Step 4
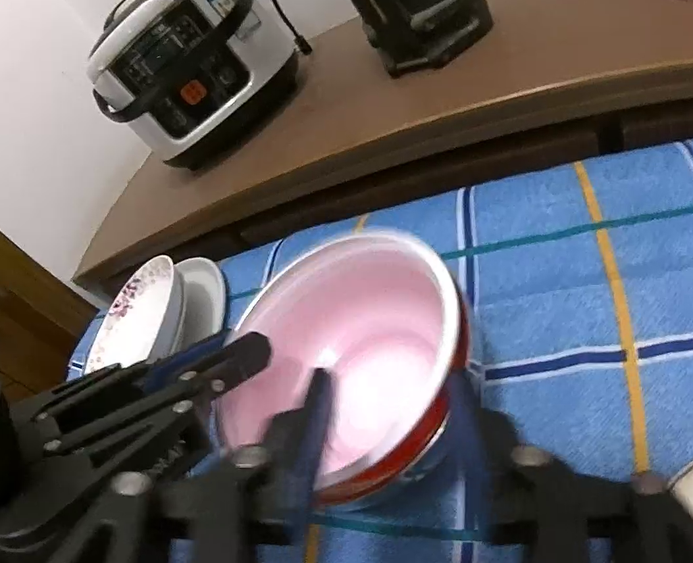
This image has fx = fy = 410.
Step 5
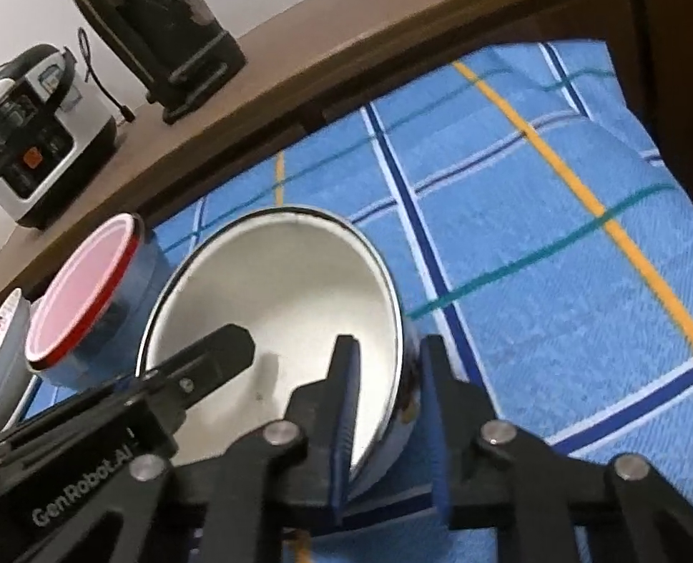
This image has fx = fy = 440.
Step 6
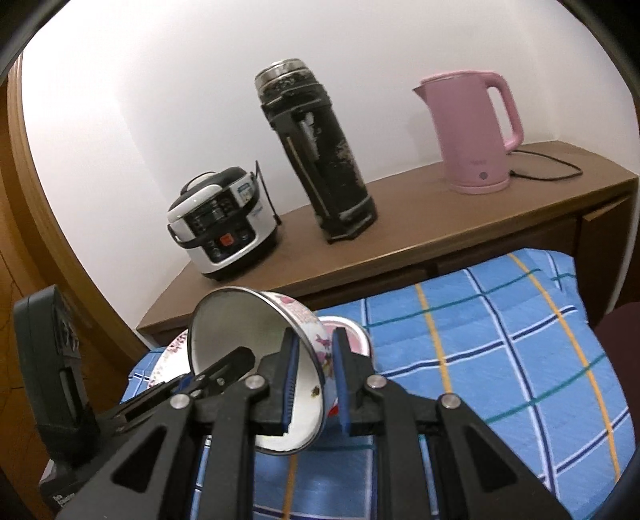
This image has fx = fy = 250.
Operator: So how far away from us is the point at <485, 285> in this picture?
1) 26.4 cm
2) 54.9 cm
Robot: 1)
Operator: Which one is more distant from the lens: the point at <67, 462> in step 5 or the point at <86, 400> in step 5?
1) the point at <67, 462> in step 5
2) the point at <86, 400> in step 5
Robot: 2)
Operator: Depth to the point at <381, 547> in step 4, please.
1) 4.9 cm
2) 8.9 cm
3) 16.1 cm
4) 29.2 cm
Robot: 3)
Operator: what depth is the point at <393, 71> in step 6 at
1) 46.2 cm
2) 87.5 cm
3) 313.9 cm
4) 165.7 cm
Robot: 1)
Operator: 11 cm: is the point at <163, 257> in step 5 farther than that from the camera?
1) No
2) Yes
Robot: 2)
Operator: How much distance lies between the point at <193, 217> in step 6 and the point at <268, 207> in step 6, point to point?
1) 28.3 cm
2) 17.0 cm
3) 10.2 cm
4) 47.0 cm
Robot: 2)
